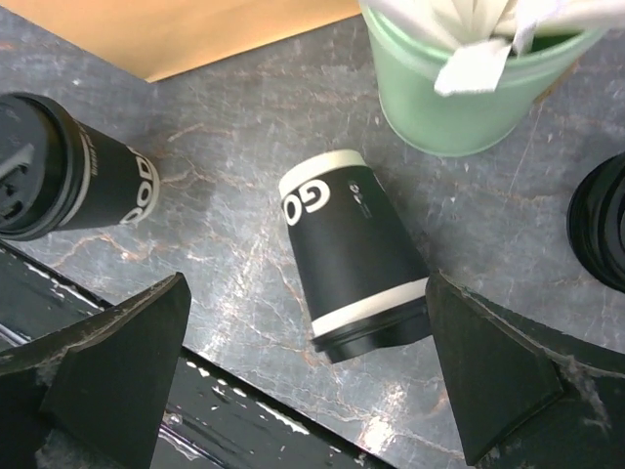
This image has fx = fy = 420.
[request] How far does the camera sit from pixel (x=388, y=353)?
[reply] about 30.9 centimeters
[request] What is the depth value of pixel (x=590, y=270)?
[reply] about 26.1 centimeters
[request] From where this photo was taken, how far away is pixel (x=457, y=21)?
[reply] about 14.2 centimeters
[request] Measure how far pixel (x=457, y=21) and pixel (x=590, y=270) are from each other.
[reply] about 19.6 centimeters
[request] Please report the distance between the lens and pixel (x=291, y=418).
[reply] about 32.4 centimeters
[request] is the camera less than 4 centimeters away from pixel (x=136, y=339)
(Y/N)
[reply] N
